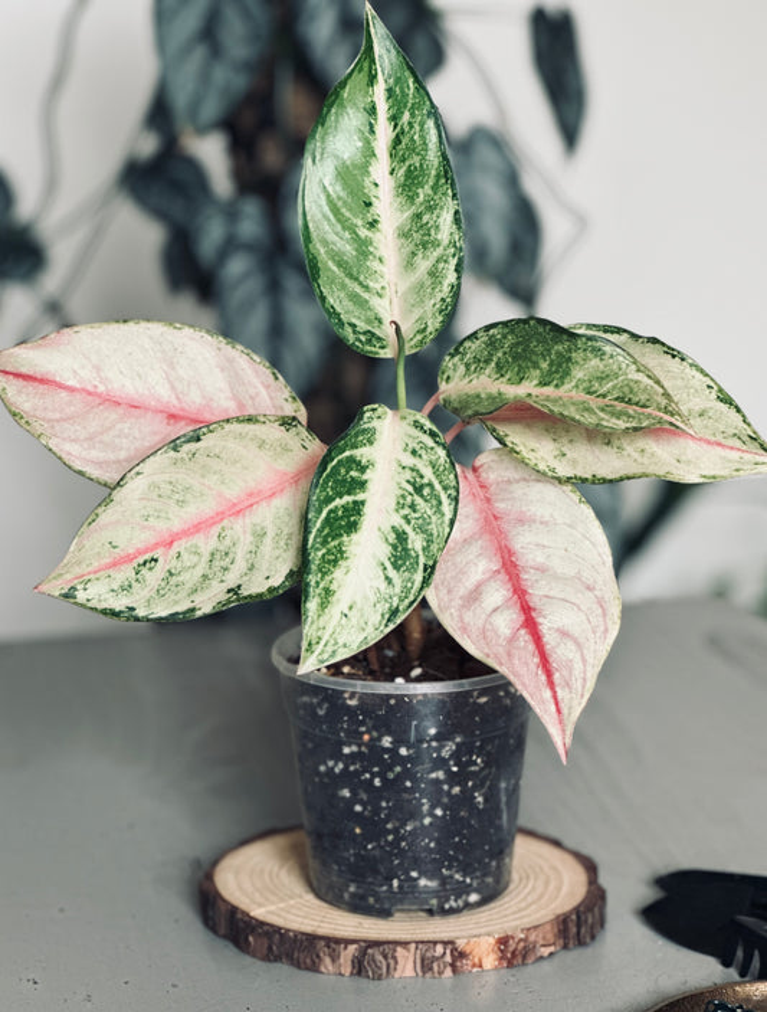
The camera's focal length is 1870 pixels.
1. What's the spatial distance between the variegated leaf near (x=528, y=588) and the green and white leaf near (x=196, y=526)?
It comes to 13.4 cm.
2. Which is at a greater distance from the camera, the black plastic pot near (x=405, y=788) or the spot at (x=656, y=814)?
The spot at (x=656, y=814) is deeper.
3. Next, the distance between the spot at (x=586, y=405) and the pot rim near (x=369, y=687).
Straight line: 15.1 cm.
